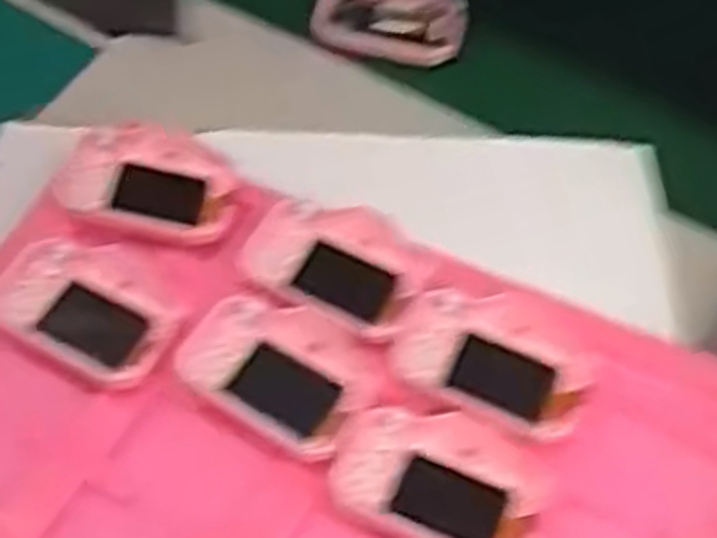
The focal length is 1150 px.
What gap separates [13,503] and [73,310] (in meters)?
0.09

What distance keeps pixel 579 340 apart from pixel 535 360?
0.02 m

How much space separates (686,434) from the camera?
0.52 metres

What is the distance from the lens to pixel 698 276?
2.021ft

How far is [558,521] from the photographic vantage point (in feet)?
1.59

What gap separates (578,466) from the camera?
1.635ft

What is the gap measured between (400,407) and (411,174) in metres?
0.17

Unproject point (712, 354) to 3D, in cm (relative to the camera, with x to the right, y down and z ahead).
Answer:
(16.3, 3.9, 54.7)

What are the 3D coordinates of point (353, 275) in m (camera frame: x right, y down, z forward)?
(-0.003, 0.003, 0.543)

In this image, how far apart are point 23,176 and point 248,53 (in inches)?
5.91

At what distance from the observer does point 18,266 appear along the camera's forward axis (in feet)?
1.73

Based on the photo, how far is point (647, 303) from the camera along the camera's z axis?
24.22 inches

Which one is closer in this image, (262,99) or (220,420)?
(220,420)

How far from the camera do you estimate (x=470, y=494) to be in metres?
0.49

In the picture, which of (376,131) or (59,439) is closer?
(59,439)

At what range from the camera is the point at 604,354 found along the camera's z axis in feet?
1.75

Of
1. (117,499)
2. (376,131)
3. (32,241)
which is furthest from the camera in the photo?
(376,131)

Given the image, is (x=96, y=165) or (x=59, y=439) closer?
(x=59, y=439)

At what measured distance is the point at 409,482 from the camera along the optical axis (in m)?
0.49

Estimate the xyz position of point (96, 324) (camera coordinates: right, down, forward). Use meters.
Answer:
(-0.120, 0.026, 0.521)

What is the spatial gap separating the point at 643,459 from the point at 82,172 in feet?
0.97

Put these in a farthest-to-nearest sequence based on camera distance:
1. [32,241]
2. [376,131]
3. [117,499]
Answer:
[376,131] > [32,241] > [117,499]

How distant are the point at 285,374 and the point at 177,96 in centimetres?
20.1
